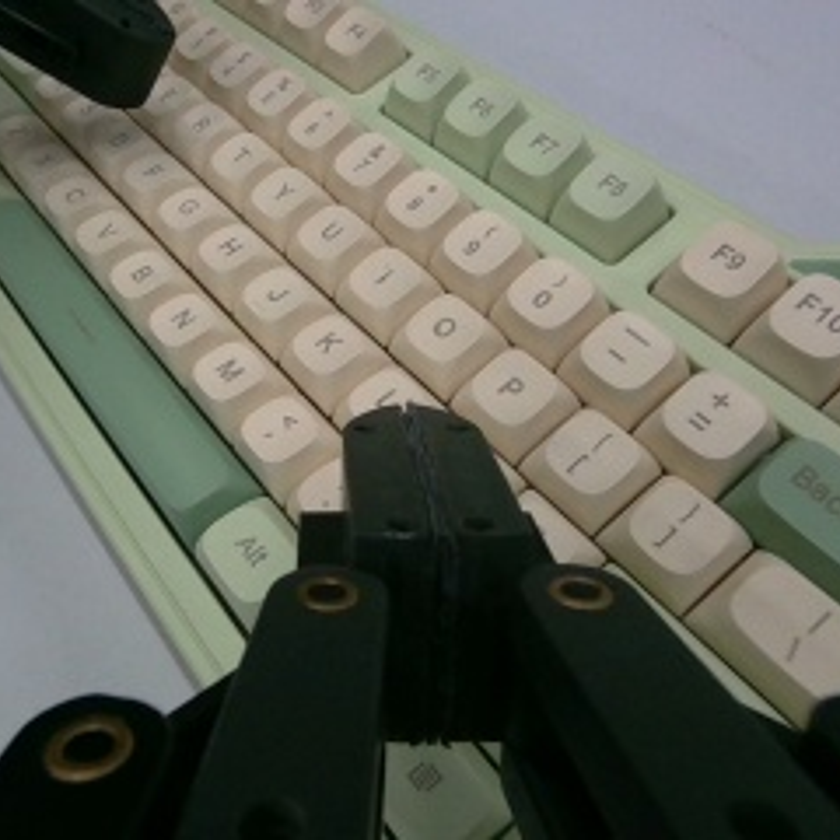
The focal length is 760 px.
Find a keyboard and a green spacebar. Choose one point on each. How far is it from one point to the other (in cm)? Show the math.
Keyboard: pixel (253, 257), depth ≈ 17.2 cm
Green spacebar: pixel (187, 467), depth ≈ 14.8 cm
Gap in the image plane ≈ 4.7 cm
Depth gap = 17.2 − 14.8 = 2.4 cm
Straight-line distance = √(gap in the image plane² + depth gap²) = √(4.7² + 2.4²) = 5.3 cm
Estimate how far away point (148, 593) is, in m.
0.14
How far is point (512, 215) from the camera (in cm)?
16.7
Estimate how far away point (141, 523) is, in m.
0.15
